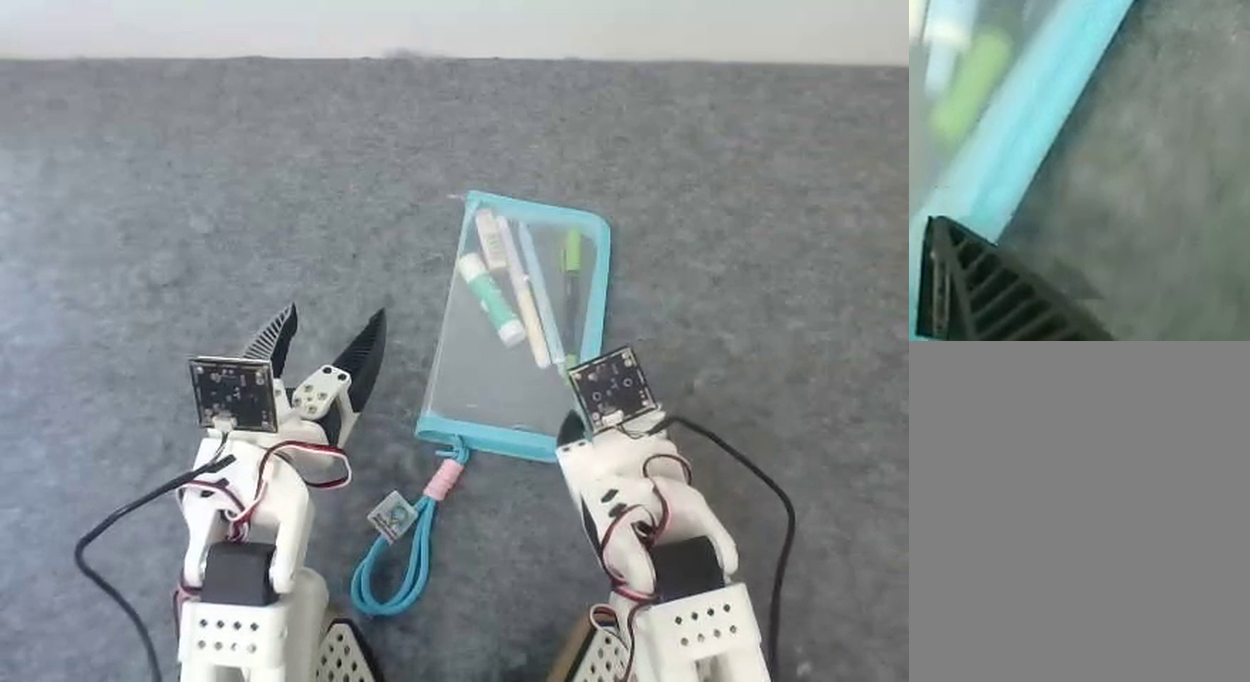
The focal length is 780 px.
Question: Check whether the distance from the camera to the surface at (909, 275) is below 6.4 cm.
Answer: nope

Question: Quick check: how far is the surface at (1188, 254) from the surface at (1106, 270) (cm)?
Answer: 1.9 cm

Question: camera to the surface at (1200, 91) distance pls
Measure in cm.
Answer: 19.4 cm

Question: Guess how far the surface at (1015, 251) is from the lens. Measure in cm.
Answer: 16.9 cm

